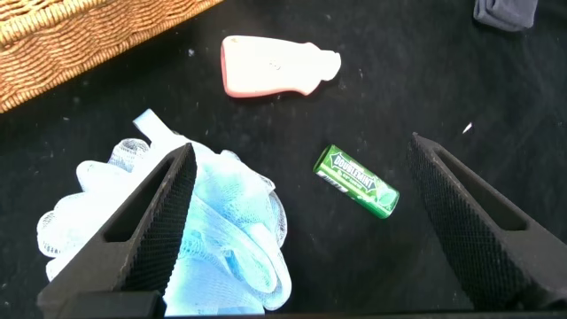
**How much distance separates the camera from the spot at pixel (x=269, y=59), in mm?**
Around 251 millimeters.

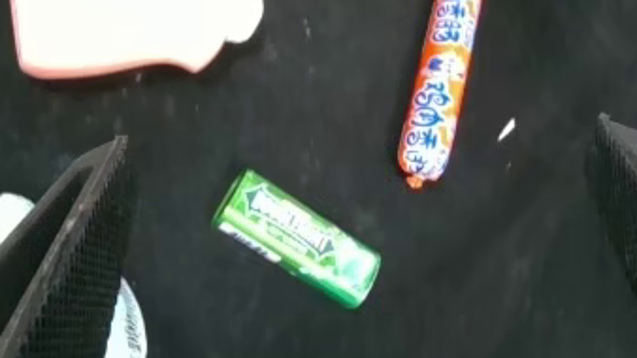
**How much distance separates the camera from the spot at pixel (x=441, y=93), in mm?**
Around 340 millimeters.

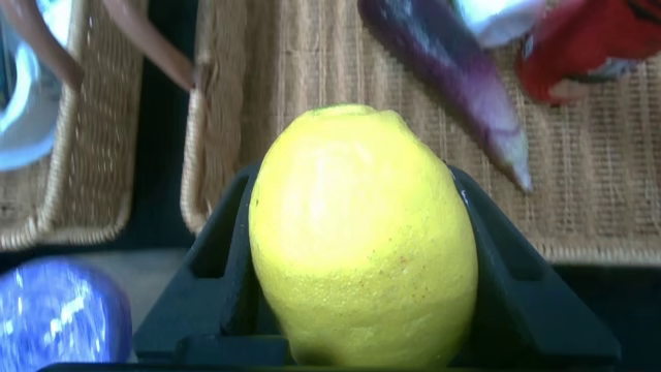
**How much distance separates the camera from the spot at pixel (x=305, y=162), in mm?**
Around 89 millimeters.

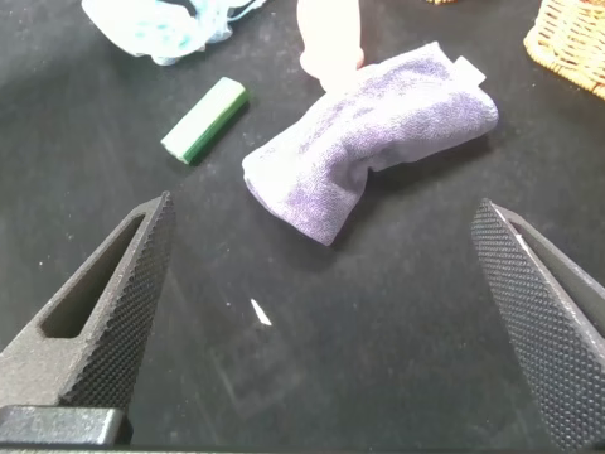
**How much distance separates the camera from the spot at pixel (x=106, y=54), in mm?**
Around 440 millimeters.

